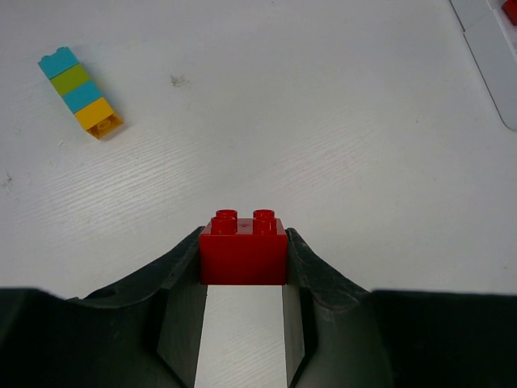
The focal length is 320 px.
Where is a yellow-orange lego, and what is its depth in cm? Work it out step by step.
Location: (98, 119)
Endpoints: (83, 129), (112, 109)
Span in pixels = √((112 − 83)² + (129 − 109)²) = 35 px
True span ≈ 3.1 cm
Depth = focal length × true span / span in pixels = 320 × 3.1 / 35 = 28.3 cm
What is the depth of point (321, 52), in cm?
35.1
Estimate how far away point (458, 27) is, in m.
0.37
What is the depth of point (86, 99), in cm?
28.9
